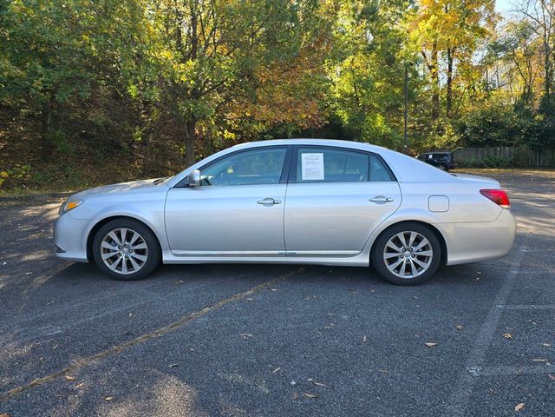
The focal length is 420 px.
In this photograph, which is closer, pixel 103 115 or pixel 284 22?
pixel 284 22

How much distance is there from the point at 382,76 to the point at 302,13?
1738cm

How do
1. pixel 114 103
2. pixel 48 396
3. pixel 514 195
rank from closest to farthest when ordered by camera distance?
pixel 48 396 < pixel 514 195 < pixel 114 103

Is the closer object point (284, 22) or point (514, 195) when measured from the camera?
point (284, 22)

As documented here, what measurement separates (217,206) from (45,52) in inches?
373

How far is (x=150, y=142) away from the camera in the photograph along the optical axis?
711 inches

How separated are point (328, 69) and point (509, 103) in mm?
27877

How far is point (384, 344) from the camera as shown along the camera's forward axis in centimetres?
332

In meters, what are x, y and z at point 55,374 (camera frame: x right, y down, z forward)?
(-1.52, 1.13, 2.89)

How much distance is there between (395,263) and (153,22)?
9078 mm

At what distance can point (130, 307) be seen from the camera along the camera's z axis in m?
4.04

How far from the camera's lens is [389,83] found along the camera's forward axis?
28.0 m

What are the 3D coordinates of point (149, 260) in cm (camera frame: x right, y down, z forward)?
(-144, 58, 477)

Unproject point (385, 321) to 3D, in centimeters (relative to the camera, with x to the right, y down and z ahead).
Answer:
(95, 99, 375)

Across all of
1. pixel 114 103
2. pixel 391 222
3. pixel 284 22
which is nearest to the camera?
pixel 391 222

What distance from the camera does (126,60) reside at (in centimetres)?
987

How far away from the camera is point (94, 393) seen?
106 inches

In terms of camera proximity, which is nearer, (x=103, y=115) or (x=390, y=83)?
(x=103, y=115)

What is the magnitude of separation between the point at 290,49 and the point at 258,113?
2359mm

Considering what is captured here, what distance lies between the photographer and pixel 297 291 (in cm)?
449

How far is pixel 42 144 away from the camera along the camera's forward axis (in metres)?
16.3

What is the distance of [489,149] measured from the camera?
98.0 ft

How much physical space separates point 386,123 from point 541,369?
2692 cm
